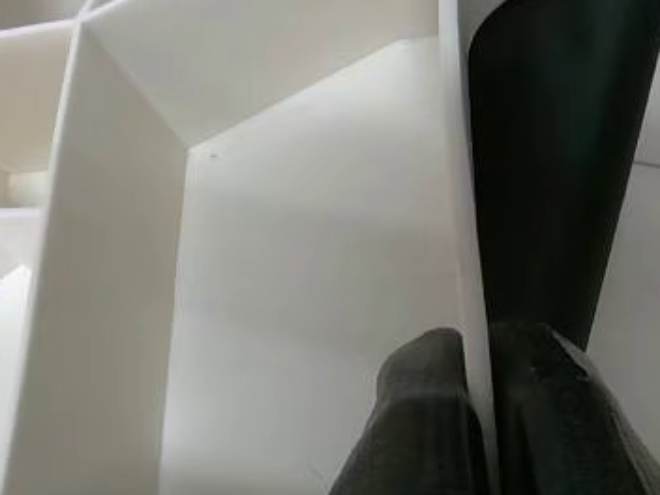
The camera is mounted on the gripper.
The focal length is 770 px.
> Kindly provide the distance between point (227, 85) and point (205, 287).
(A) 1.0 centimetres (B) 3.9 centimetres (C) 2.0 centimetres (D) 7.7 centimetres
(B)
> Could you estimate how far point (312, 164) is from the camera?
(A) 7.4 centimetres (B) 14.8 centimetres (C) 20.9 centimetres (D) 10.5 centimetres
(B)
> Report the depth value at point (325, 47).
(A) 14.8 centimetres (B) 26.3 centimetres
(A)
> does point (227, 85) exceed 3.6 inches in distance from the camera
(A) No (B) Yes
(B)
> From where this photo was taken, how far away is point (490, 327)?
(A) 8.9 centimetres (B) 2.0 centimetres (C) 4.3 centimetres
(A)
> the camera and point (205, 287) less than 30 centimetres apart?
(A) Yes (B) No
(A)
